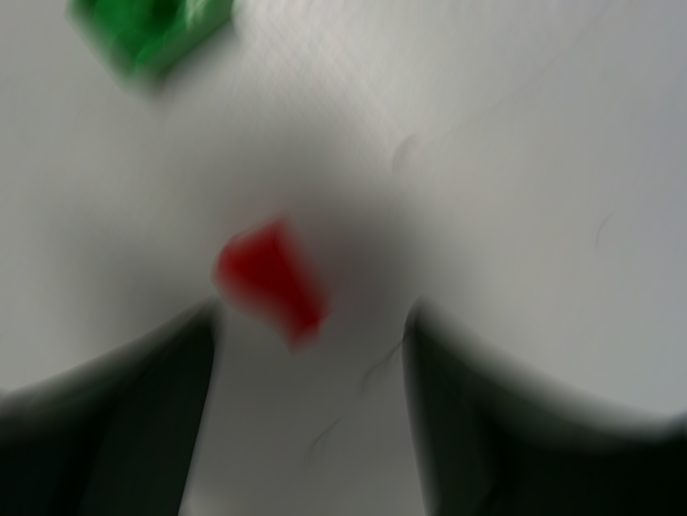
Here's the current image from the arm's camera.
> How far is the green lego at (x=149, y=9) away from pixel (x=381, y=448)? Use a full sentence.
Pixel (x=381, y=448) lies at a distance from the green lego at (x=149, y=9) of about 14.9 centimeters.
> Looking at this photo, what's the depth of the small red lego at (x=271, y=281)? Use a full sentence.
Relative to the camera, the small red lego at (x=271, y=281) sits at a depth of 13.9 centimeters.
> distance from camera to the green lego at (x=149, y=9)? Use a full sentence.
From where the picture was taken, the green lego at (x=149, y=9) is about 11.4 centimeters away.
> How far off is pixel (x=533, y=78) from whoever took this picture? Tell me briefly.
The distance from the camera to pixel (x=533, y=78) is 14.6 centimeters.
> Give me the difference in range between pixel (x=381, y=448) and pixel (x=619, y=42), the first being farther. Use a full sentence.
From the camera, pixel (x=381, y=448) is more distant than pixel (x=619, y=42) by 2.6 centimeters.
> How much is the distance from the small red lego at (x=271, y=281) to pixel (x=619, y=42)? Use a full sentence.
The real-world distance between the small red lego at (x=271, y=281) and pixel (x=619, y=42) is approximately 12.3 centimeters.
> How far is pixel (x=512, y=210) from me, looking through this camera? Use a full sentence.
The estimated depth of pixel (x=512, y=210) from the camera is 15.5 centimeters.
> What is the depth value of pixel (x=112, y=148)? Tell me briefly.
The picture puts pixel (x=112, y=148) at a depth of 14.0 centimeters.
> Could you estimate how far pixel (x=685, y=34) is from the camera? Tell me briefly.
The depth of pixel (x=685, y=34) is 14.6 centimeters.
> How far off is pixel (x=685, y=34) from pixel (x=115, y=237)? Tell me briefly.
Between pixel (x=115, y=237) and pixel (x=685, y=34), the distance is 17.9 centimeters.
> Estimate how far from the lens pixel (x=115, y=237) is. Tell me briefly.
The depth of pixel (x=115, y=237) is 14.6 centimeters.
